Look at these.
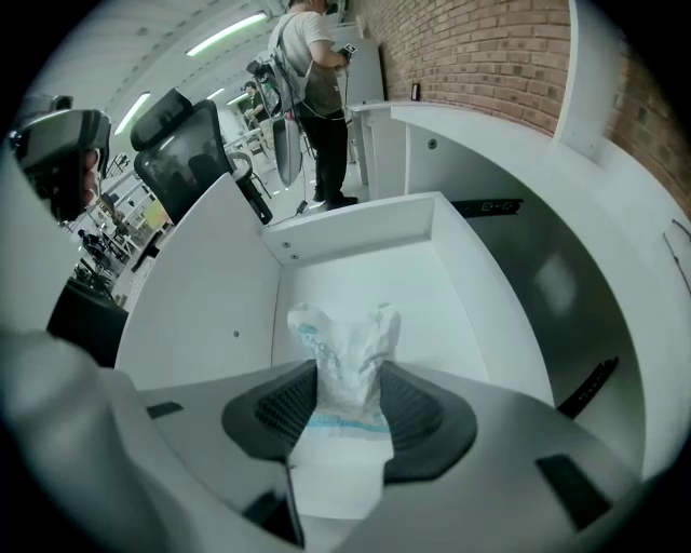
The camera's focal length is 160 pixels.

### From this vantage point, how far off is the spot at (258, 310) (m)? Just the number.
0.215

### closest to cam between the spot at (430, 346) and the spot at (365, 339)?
spot at (365, 339)

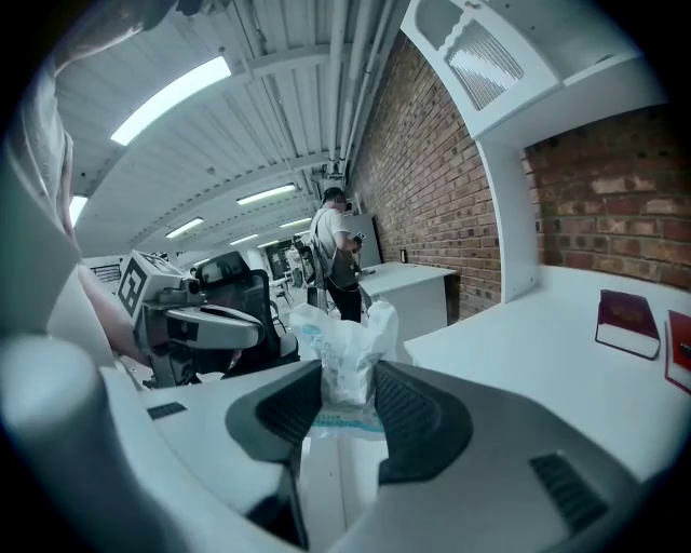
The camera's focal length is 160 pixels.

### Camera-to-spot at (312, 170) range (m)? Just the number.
2.958

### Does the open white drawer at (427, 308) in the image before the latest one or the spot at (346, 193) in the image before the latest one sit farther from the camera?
spot at (346, 193) in the image before the latest one

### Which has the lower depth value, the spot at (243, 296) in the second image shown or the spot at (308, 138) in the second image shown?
spot at (243, 296) in the second image shown

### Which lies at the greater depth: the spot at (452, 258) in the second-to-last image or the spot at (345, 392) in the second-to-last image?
spot at (452, 258) in the second-to-last image

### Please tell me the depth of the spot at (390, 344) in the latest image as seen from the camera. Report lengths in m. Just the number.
0.104

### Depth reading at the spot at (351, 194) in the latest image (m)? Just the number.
3.269

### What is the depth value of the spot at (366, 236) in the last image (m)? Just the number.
2.325

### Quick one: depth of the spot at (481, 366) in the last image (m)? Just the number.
0.235

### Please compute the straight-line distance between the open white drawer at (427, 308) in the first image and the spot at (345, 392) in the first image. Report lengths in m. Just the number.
0.169

